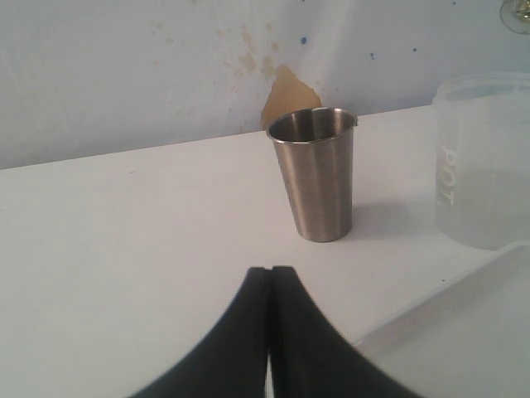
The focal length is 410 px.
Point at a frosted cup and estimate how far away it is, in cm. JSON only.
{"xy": [483, 109], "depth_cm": 34.9}
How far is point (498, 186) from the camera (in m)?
0.353
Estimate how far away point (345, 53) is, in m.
0.721
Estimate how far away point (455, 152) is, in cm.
35.7
